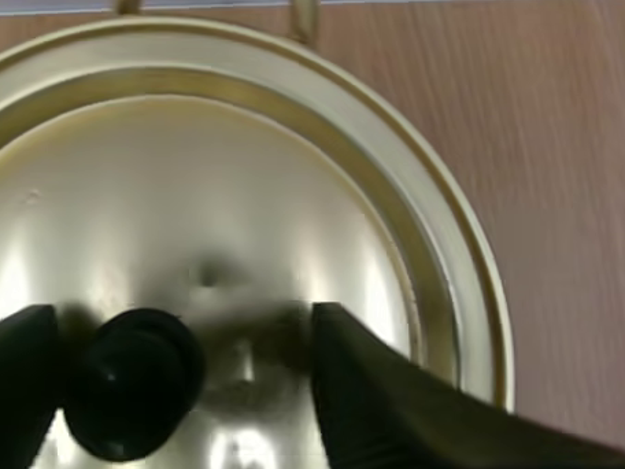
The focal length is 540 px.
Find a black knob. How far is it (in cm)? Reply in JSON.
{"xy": [133, 384], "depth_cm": 11.4}
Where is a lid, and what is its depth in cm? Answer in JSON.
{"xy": [192, 167], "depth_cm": 14.2}
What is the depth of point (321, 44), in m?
0.215
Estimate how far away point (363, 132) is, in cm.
13.4
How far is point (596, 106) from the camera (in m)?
0.214
